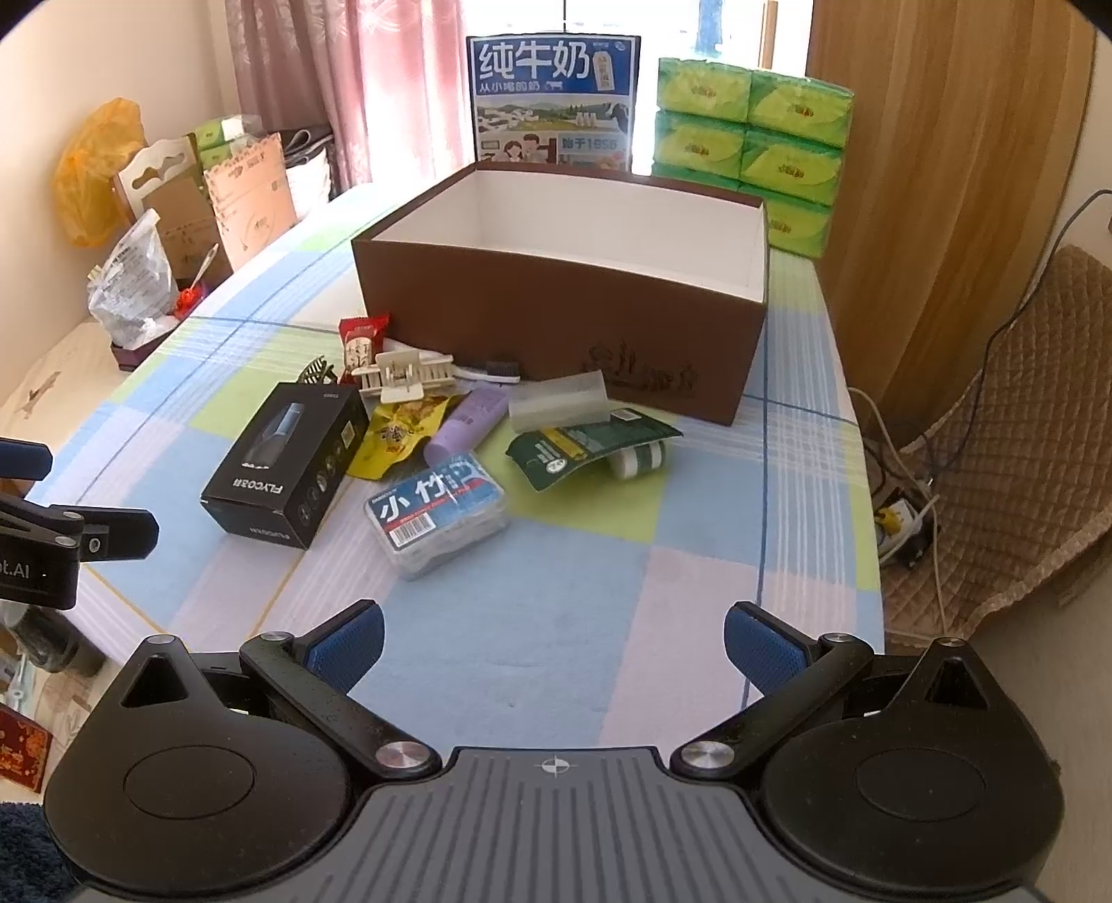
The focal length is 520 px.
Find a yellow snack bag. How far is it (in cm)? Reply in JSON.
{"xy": [399, 428], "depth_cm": 37.6}
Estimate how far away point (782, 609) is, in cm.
29.8
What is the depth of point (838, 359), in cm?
46.9
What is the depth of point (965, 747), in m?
0.046
